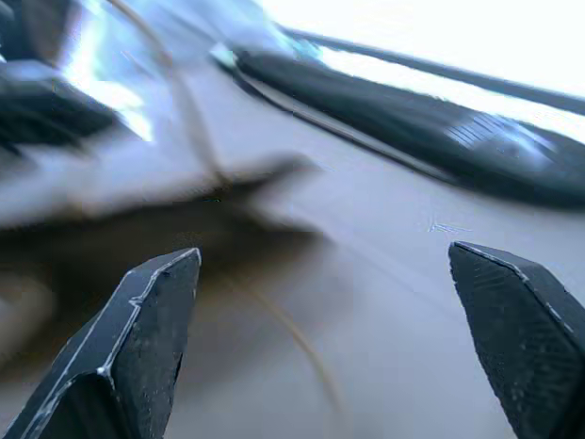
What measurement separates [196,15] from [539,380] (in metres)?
0.904

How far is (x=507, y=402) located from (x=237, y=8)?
37.30 inches

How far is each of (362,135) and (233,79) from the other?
0.999ft

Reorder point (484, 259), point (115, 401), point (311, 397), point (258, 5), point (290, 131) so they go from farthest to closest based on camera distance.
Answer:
point (258, 5), point (290, 131), point (311, 397), point (484, 259), point (115, 401)

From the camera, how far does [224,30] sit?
83.0cm

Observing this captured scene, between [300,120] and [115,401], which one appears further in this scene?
[300,120]

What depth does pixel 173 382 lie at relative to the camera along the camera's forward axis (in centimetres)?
8.1

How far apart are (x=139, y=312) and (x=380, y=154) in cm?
43.1

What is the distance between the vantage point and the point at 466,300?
0.094 m

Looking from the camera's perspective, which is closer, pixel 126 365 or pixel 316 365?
pixel 126 365

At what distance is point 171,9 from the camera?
0.785 m

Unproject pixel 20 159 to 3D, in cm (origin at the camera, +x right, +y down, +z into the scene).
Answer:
(-15.0, -3.3, 20.0)

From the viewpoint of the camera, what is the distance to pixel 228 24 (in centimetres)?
83.0

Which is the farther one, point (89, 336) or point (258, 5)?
point (258, 5)

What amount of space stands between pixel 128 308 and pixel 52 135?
0.503 feet

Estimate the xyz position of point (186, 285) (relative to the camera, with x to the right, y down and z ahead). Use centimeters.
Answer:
(-2.6, 1.6, 9.0)

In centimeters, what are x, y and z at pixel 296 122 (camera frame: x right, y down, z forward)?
(0.5, -13.8, 52.9)

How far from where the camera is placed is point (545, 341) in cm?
6.5

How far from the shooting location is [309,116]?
0.554m

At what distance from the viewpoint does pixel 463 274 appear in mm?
95

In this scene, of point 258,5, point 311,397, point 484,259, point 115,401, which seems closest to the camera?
point 115,401

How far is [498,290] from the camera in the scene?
0.079 metres

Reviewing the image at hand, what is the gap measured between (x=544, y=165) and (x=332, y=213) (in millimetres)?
241
